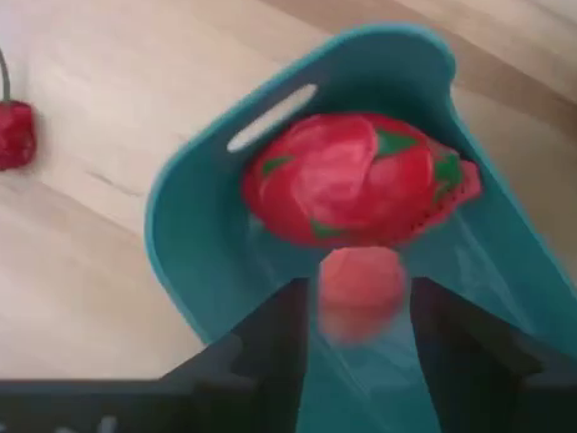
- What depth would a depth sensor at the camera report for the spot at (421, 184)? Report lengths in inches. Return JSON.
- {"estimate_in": 4.7}
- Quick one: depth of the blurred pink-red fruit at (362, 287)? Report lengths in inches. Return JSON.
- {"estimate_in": 3.9}
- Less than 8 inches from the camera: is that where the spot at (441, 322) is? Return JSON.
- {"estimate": true}
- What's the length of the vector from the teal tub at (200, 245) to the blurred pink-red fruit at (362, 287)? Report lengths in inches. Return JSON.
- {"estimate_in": 2.4}
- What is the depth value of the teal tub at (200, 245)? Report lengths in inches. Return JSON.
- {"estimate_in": 5.4}
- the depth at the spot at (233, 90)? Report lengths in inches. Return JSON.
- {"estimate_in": 6.8}
